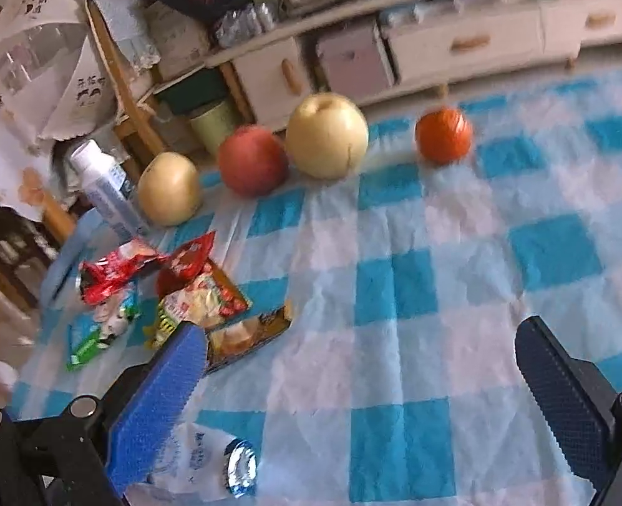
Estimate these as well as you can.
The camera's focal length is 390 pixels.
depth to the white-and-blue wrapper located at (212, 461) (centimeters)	19.4
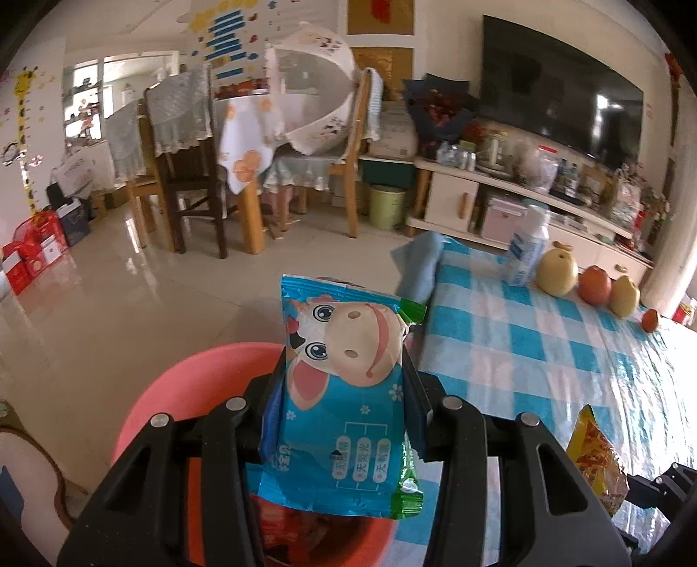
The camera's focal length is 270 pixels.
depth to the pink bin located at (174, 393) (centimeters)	18.2
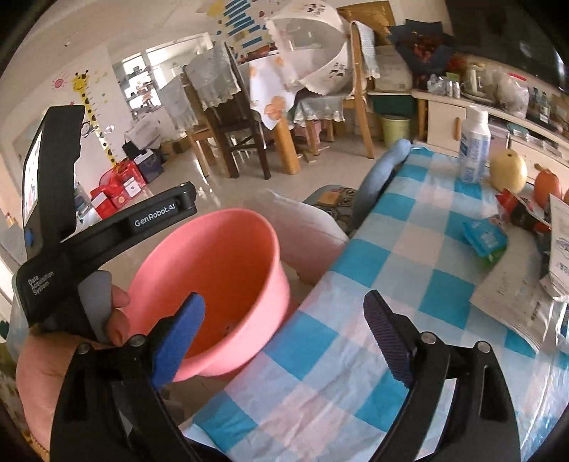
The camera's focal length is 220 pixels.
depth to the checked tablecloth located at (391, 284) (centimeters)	20.3
